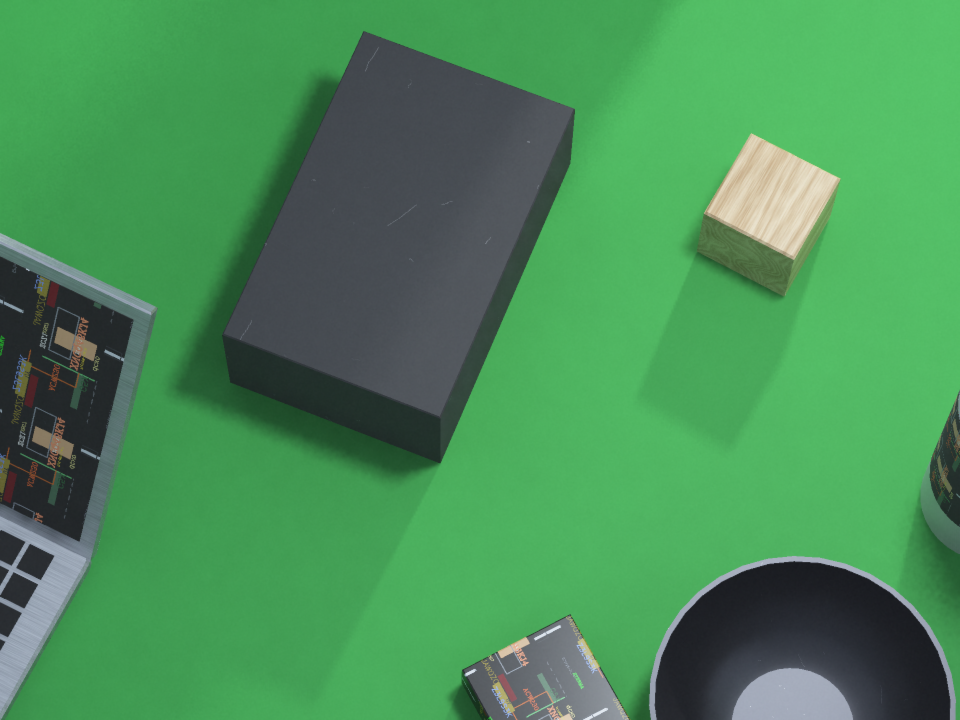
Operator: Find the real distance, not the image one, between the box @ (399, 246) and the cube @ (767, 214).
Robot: 0.22 metres
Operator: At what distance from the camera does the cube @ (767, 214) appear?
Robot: 1.90 metres
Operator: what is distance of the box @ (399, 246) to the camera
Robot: 1.87 metres
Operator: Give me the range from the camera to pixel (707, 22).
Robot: 2.01 metres
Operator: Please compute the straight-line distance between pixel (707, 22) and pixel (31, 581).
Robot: 0.54 metres
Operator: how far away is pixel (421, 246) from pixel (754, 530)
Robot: 0.25 metres
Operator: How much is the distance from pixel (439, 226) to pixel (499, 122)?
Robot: 0.07 metres
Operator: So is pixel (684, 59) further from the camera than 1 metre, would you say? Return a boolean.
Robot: true
